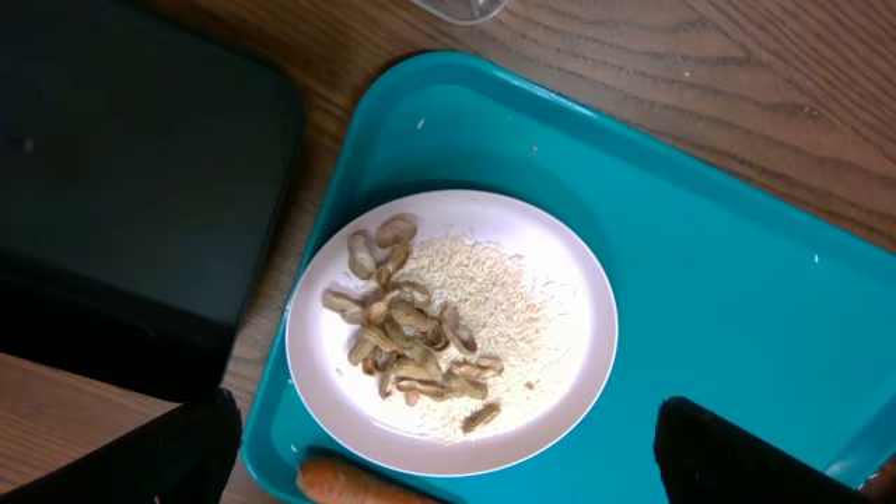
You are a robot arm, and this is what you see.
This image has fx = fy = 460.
Question: how far is the teal tray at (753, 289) in front of gripper along the direction its pointing
Report lengths in cm. Number only.
Answer: 16.7

Question: how far is the carrot in front of gripper along the direction its pointing
Report lengths in cm. Number only.
Answer: 12.7

Question: how far is the plate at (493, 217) in front of gripper along the direction its pointing
Report lengths in cm. Number only.
Answer: 15.9

Question: What translation, sideways and vertical only, points the jaws at the carrot? Report lengths in cm.
Answer: left: 7.5, then down: 19.0

